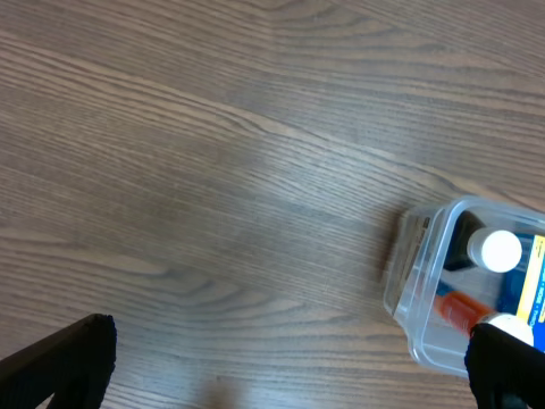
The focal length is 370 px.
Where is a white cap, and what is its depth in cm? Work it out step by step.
Pixel: (494, 244)
Edges: (491, 270), (498, 230)
Apparent size = √((498 − 491)² + (270 − 230)²) = 41 px
Real size ≈ 2.9 cm
Depth = focal length × real size ÷ apparent size = 370 × 2.9 ÷ 41 = 26.2 cm
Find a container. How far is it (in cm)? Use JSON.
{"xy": [413, 274], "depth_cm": 28.8}
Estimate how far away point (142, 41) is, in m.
0.332
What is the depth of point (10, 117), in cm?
32.4
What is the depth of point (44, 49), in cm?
32.4
